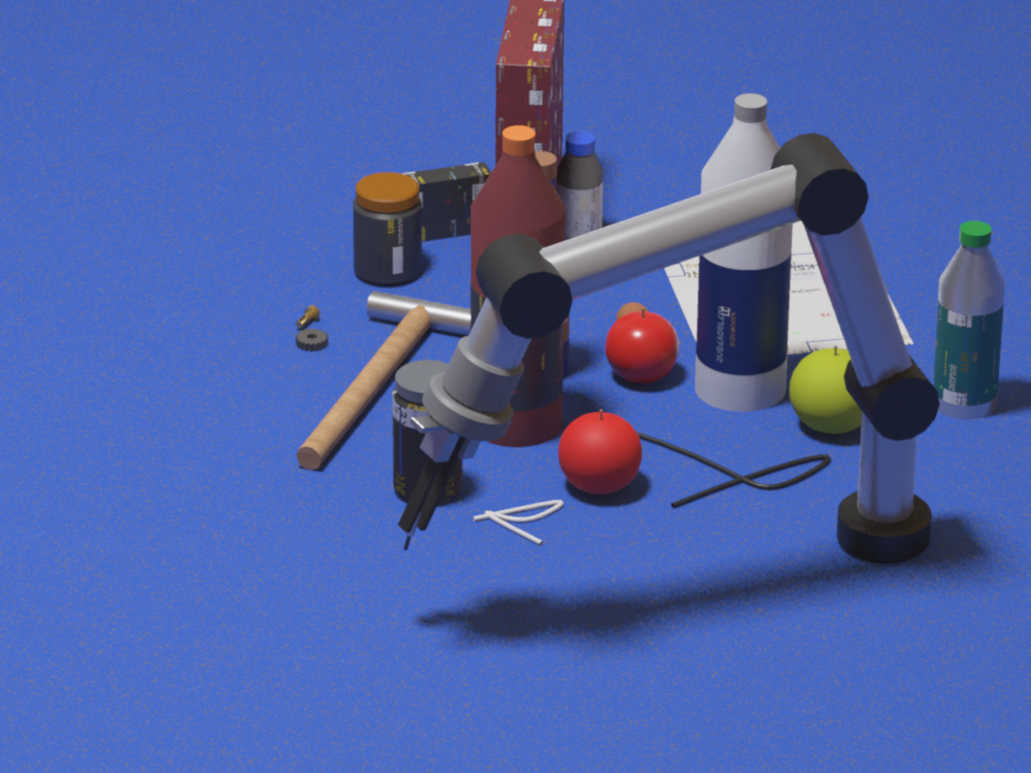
Taking depth into account, what's the distance between the jar at column 387, row 228 and the bolt at column 308, row 315 in m?

0.12 m.

Does the jar at column 387, row 228 sit beyond the 10 m mark from the camera? (Y/N)

N.

Taking depth into account, what's the distance between the point at column 229, row 507 and the point at column 784, row 752 in m?

0.63 m.

